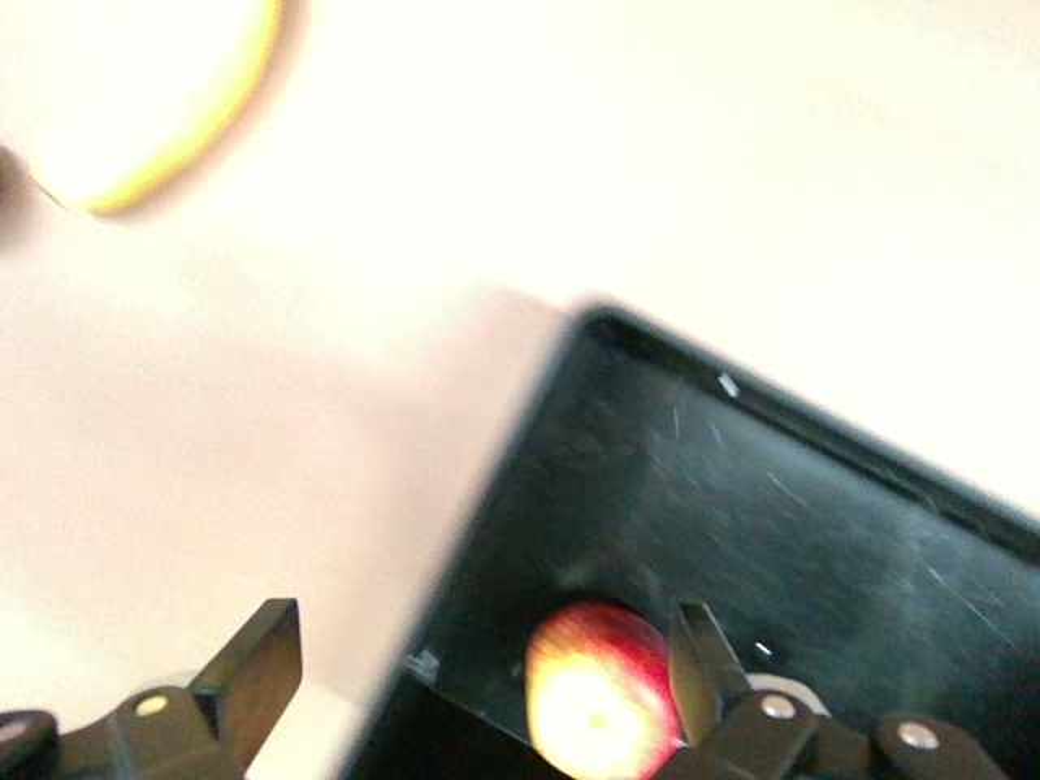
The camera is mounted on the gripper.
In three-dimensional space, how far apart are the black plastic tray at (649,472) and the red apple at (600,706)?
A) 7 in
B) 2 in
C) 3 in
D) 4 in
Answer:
D) 4 in
